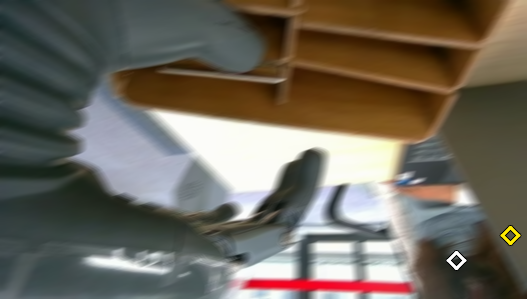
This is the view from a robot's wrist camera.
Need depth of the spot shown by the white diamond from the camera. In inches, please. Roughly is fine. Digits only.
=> 27
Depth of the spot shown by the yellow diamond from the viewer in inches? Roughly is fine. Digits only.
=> 6
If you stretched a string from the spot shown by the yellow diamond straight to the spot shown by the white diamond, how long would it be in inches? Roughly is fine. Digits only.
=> 26
